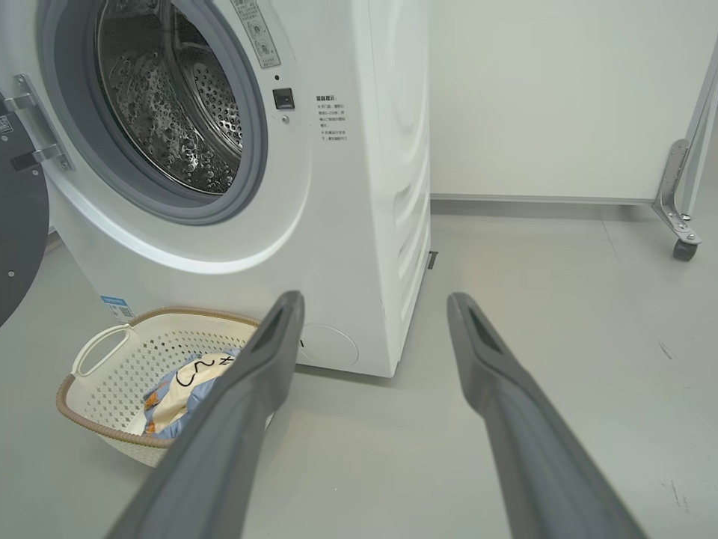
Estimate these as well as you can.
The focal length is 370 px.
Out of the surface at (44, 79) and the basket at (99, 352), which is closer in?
surface at (44, 79)
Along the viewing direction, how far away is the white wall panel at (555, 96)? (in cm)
80.8
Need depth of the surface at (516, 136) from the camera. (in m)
0.882
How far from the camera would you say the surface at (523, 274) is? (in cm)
82.8
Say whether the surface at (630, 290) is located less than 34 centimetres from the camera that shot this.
no
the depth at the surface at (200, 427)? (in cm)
6.5
